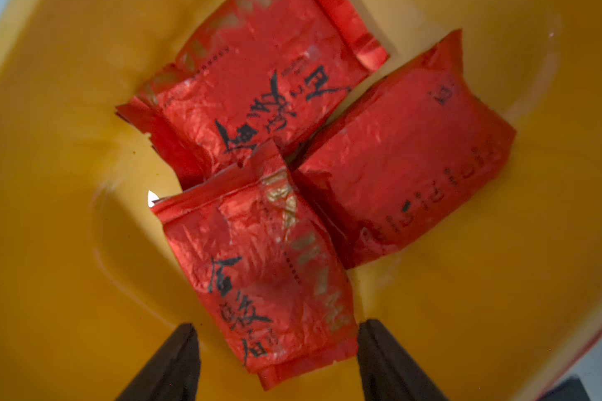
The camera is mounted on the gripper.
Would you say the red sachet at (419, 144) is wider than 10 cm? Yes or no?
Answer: no
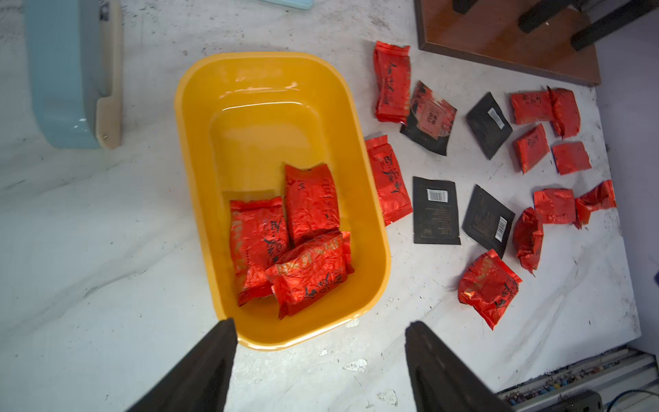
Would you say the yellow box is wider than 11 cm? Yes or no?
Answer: yes
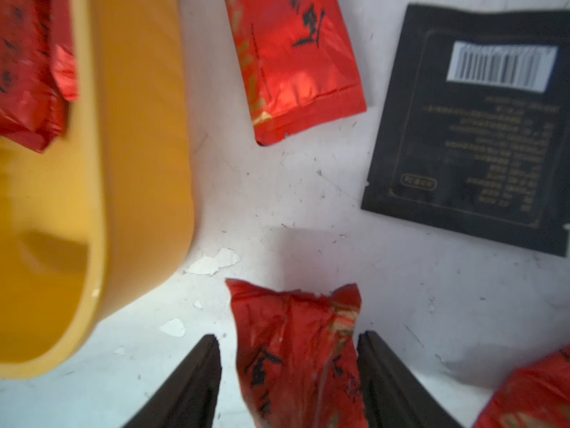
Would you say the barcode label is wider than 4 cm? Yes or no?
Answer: no
